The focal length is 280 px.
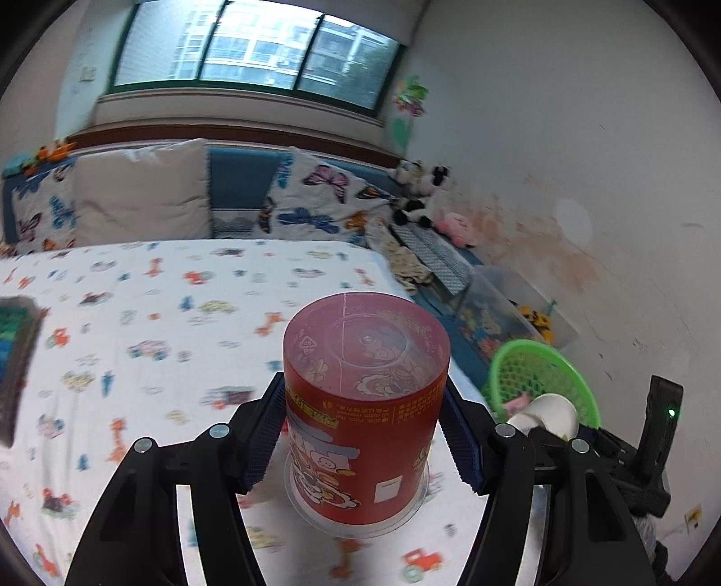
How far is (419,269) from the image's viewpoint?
1.18 m

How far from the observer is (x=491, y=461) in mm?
63

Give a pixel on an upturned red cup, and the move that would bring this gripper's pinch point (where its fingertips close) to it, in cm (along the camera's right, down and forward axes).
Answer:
[361, 406], offset (0.1, -0.7, -5.6)

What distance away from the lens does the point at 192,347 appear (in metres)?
0.28

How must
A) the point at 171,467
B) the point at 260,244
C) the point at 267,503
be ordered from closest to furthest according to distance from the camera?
the point at 171,467 → the point at 267,503 → the point at 260,244

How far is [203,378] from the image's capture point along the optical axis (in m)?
0.26

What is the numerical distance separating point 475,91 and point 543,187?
0.70 metres

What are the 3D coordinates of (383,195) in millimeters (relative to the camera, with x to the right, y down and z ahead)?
(117, -538, 1267)

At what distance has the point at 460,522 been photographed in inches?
8.35

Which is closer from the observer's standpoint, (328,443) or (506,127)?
(328,443)

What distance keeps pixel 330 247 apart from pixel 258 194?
70.5cm

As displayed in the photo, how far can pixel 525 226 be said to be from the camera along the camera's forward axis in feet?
3.28

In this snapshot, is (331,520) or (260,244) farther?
(260,244)

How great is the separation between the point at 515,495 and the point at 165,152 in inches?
46.76

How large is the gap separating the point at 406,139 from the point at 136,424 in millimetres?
1748

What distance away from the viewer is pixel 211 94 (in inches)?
44.54

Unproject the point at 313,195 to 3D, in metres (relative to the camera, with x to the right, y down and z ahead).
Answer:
(-0.192, -0.465, 1.082)

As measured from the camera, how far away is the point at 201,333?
0.30 m
